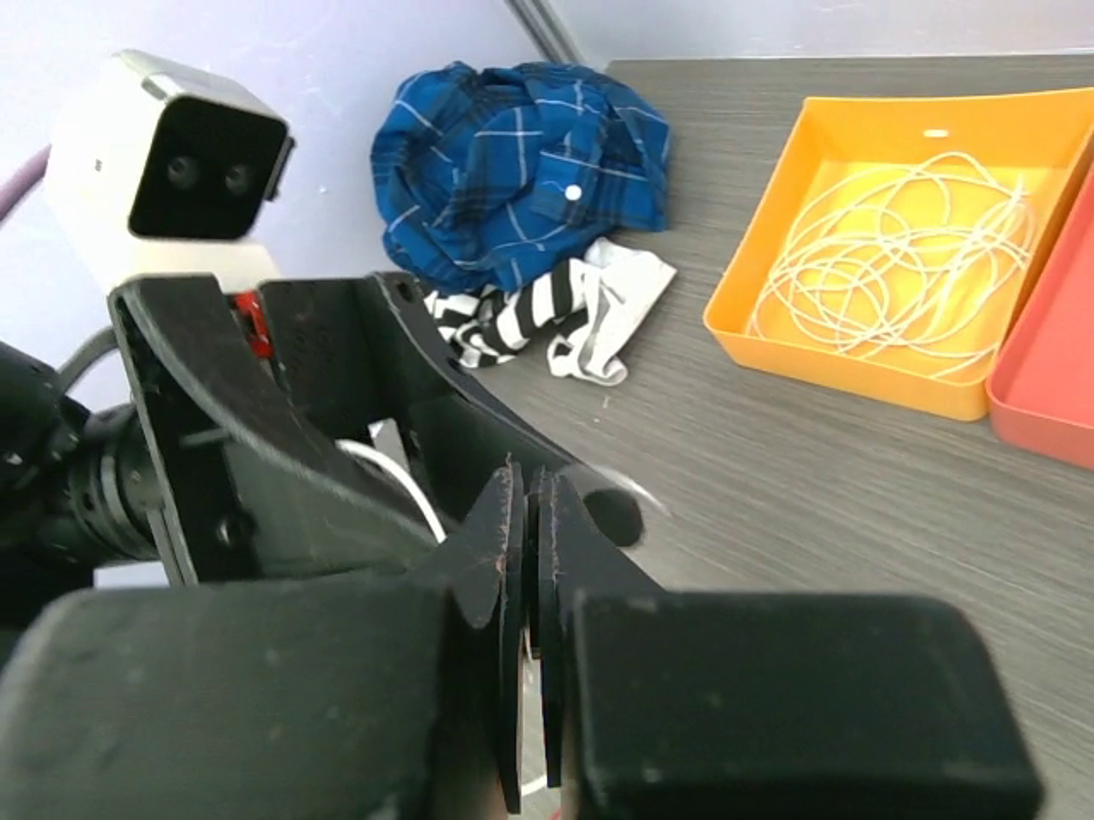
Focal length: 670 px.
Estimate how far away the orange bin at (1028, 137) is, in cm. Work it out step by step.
Real size ≈ 20.6 cm
Edges: (834, 388), (955, 98)
Size in pixels = √((955 − 834)² + (388 − 98)²) = 314 px
Depth = focal length × real size / size in pixels = 670 × 20.6 / 314 = 44.0 cm
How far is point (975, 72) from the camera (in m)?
0.504
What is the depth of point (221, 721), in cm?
3.0
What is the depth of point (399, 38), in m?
0.653
